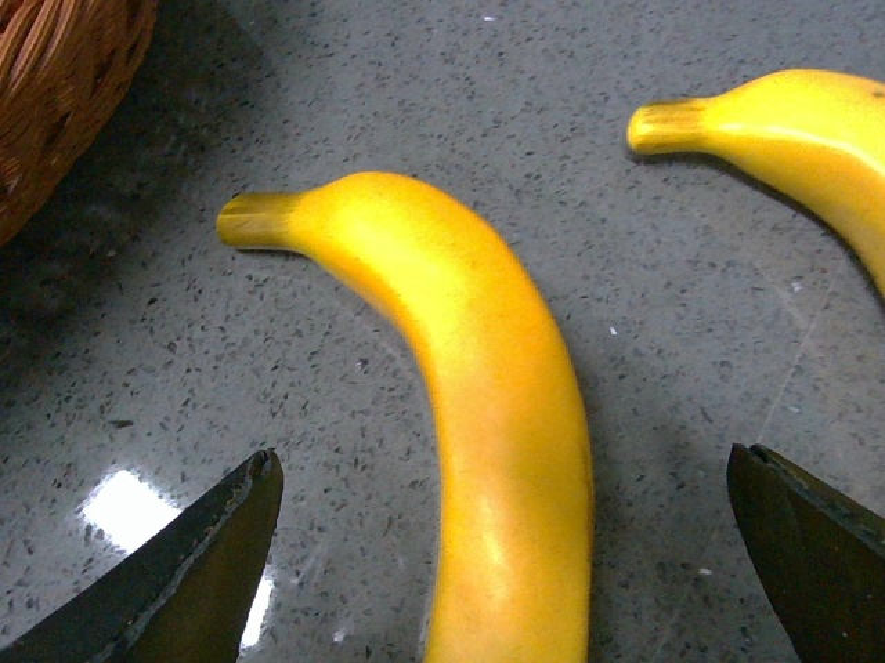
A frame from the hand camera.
(1) left/right + up/down from the gripper axis to the brown wicker basket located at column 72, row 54
A rough figure will do.
Solution: Approximately 10 cm left and 6 cm up.
(2) How far does the hand need to go straight ahead to be even with the brown wicker basket? A rough figure will do.
Solution: Around 8 cm to go.
